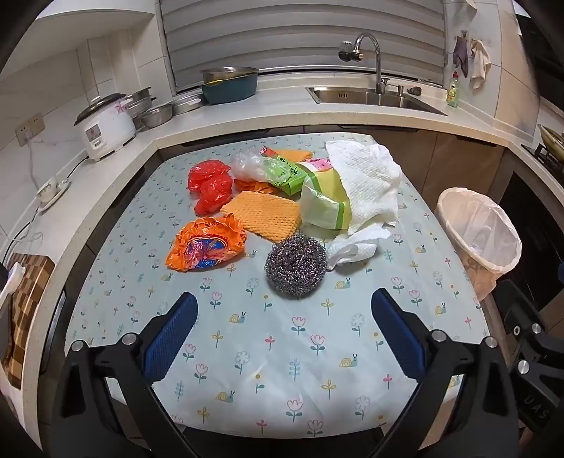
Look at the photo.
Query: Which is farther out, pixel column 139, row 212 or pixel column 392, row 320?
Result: pixel column 139, row 212
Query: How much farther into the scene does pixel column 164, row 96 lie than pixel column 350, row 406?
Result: about 80.0 cm
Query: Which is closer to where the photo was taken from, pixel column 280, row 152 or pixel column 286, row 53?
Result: pixel column 280, row 152
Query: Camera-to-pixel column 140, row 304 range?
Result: about 25.9 cm
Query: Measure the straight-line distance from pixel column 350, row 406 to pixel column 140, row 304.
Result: about 30.4 cm
